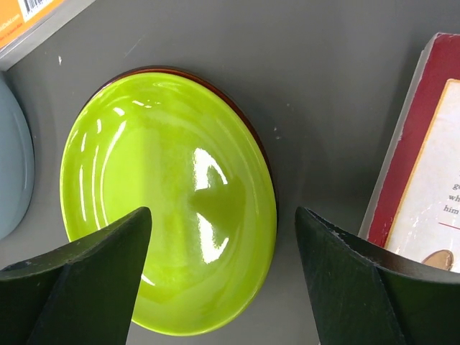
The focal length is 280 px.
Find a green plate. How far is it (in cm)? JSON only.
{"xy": [157, 143], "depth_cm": 17.1}
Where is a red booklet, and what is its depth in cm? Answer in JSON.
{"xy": [412, 217], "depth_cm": 12.3}
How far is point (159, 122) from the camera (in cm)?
16.6
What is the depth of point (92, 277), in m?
0.083
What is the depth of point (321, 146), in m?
0.150
